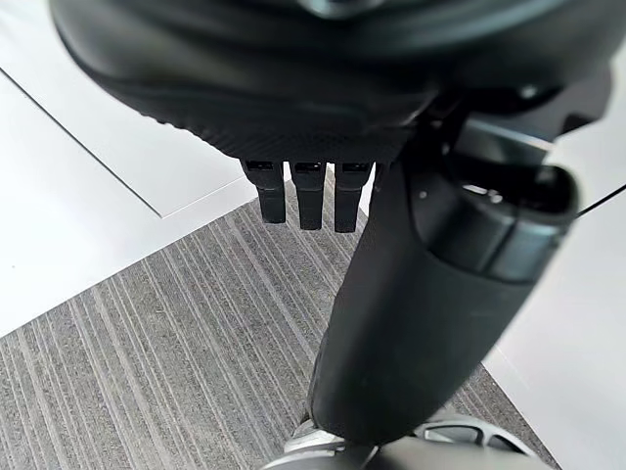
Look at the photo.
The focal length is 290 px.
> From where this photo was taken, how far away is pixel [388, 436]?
Somewhere near 73 mm.
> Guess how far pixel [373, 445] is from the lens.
The depth is 75 mm.
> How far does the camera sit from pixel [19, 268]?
Roughly 481 mm from the viewpoint.
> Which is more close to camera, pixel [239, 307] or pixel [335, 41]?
Should be pixel [335, 41].
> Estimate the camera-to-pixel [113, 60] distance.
43 mm from the camera.
